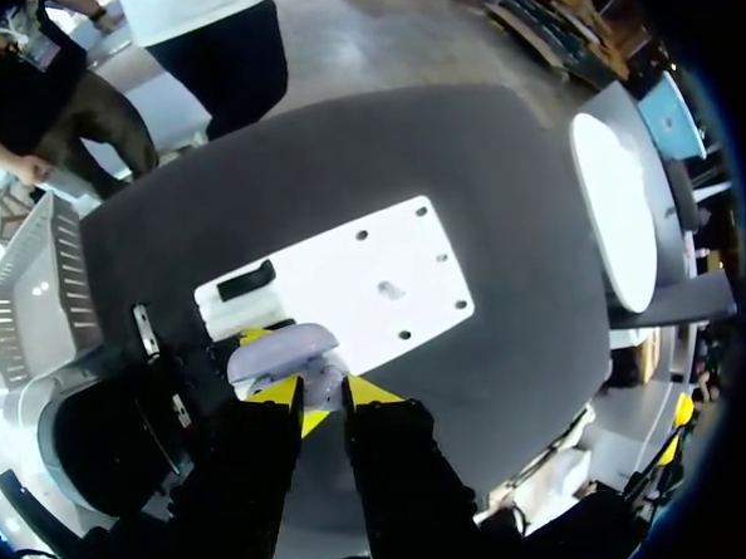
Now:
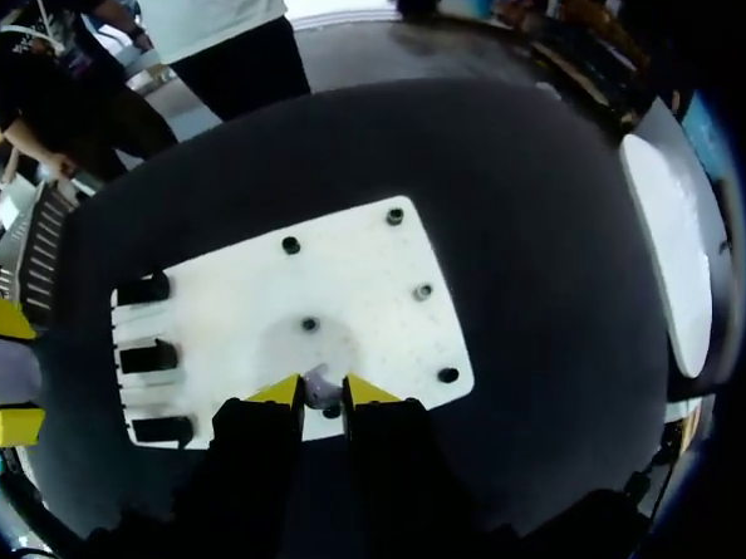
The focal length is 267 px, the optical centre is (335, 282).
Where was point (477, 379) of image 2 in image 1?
[477, 307]
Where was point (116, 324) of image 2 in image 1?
[207, 319]
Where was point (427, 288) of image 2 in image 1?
[444, 256]
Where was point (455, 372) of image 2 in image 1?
[464, 303]
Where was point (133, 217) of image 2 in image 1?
[190, 218]
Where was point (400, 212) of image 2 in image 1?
[424, 209]
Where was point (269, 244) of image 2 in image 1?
[344, 235]
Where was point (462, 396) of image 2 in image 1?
[468, 317]
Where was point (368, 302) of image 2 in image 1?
[413, 267]
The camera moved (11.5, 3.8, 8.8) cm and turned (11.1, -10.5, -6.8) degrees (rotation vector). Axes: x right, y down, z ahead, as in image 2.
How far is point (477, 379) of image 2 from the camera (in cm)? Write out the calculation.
Match in image 1: (477, 307)
Lens distortion: too large to triangulate
Depth ≈ 16.2 cm
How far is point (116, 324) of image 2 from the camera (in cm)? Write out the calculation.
Match in image 1: (207, 319)
Lens distortion: too large to triangulate
Depth ≈ 19.1 cm
